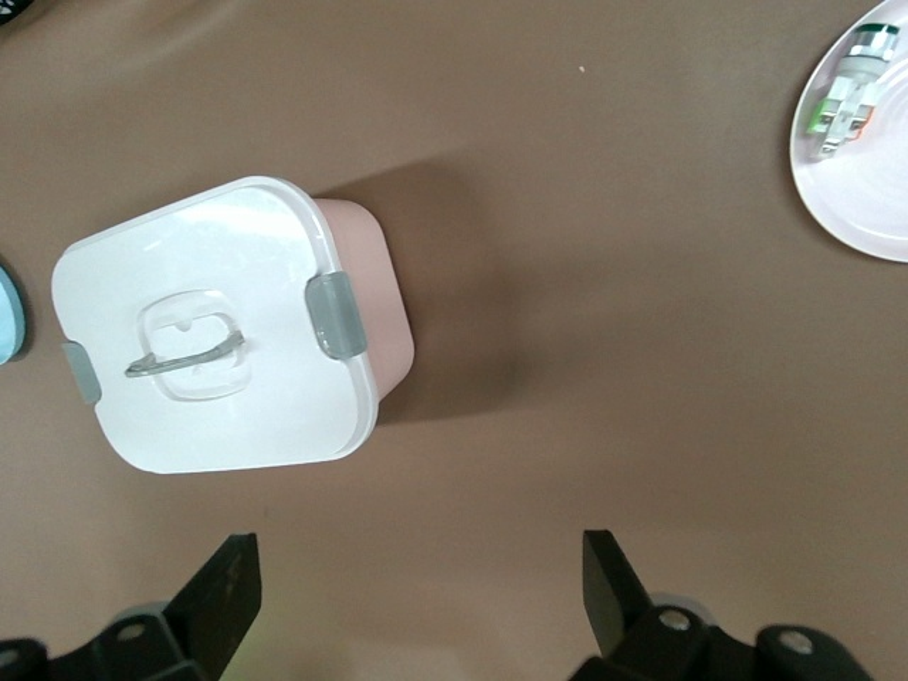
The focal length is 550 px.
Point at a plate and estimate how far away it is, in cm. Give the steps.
Position in the image: (856, 192)
Edges: (849, 29), (849, 244)
Apparent span = 244 - 29 = 215 px
Real span ≈ 14.5 cm
Distance = focal length × real span / apparent span = 550 × 14.5 / 215 = 37.1 cm
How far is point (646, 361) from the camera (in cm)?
49.3
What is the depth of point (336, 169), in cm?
55.4
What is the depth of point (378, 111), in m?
0.522
